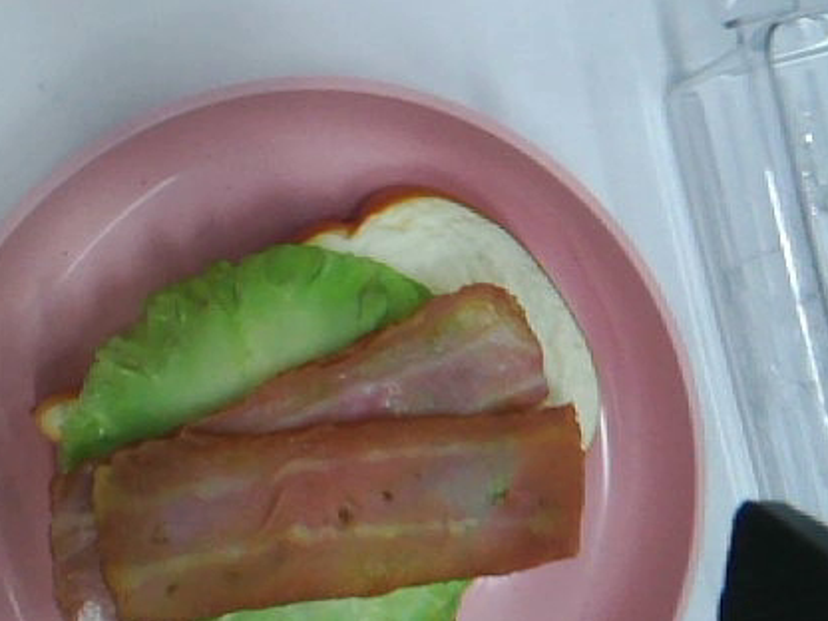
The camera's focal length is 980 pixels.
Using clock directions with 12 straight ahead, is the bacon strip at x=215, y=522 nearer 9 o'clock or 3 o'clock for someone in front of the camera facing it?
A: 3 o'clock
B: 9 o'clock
A: 3 o'clock
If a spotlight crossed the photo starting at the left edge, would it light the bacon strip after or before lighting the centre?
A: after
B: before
B: before
